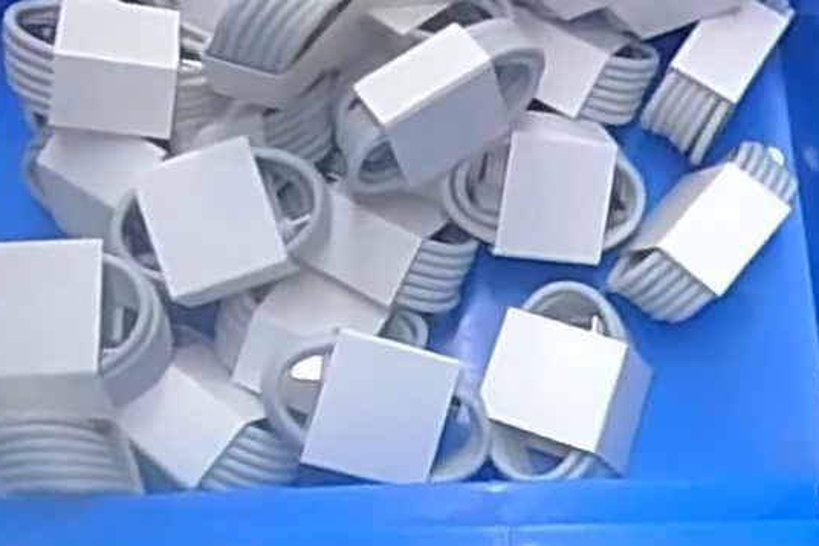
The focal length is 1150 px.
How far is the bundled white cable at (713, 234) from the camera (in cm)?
36.0
